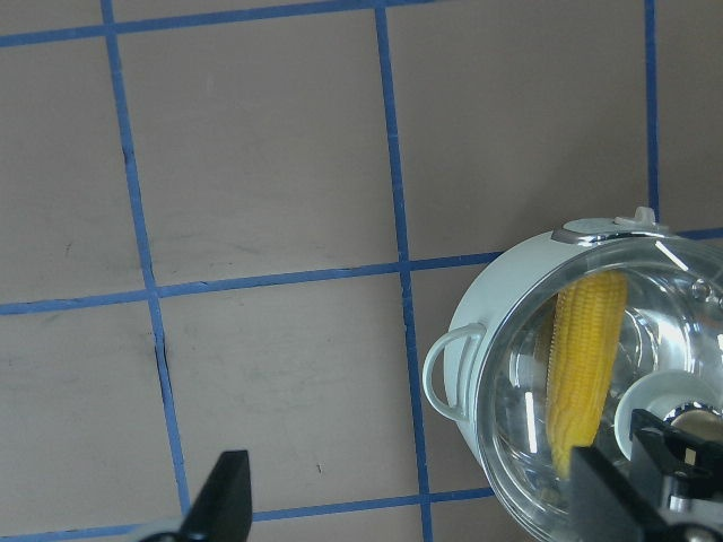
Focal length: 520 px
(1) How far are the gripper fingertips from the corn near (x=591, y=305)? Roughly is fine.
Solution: 12 in
